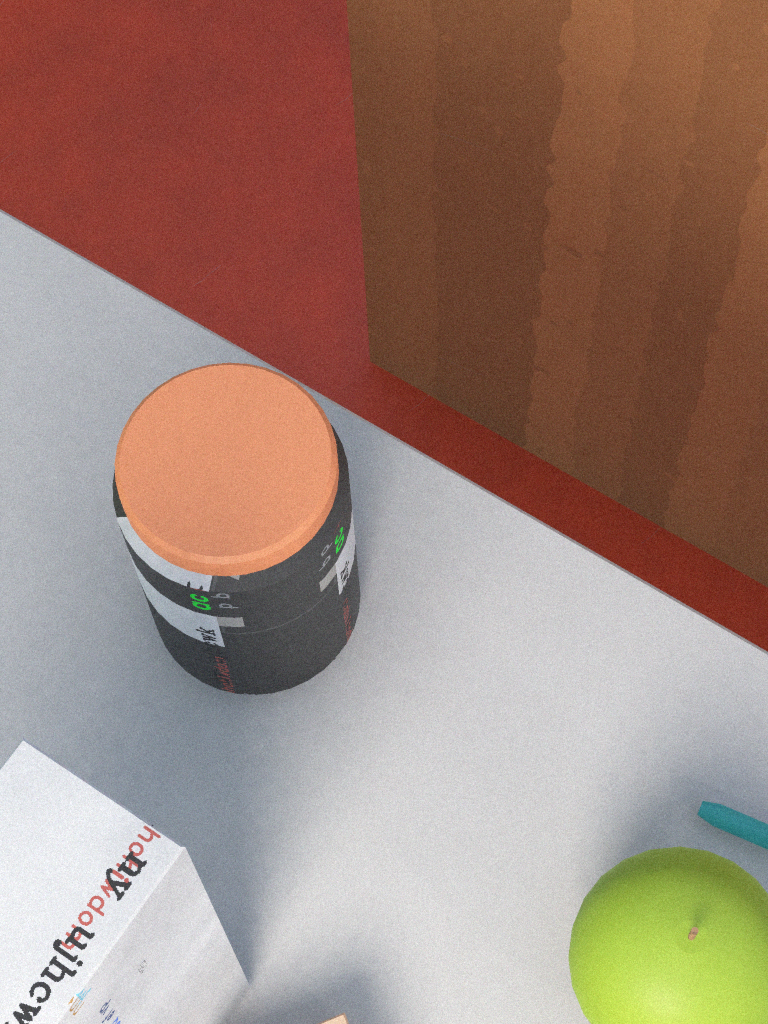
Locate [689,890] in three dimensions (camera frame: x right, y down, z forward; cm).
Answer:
(10.9, 13.5, 70.1)

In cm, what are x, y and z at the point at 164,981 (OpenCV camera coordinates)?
(-7.0, 15.1, 63.1)

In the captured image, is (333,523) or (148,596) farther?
(148,596)

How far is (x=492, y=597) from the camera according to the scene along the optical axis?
82.7 centimetres

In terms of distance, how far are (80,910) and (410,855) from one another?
24.6 cm

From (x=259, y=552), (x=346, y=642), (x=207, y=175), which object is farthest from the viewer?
(x=207, y=175)

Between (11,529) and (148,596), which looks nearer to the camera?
(148,596)

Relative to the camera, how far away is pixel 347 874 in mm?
780

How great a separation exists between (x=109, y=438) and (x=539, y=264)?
624 mm

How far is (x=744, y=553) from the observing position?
63.56 inches

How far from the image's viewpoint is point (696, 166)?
121.0 centimetres

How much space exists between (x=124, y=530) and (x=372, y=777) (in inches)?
6.25

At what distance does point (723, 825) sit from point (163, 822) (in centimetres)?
22.3

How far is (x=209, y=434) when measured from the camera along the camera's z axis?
70.6 cm

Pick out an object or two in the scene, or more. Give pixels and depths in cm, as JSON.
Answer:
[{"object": "jar", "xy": [240, 526], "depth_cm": 69.1}]

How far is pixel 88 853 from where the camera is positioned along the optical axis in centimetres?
56.4

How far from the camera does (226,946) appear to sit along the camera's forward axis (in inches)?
26.95

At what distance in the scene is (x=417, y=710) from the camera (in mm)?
807
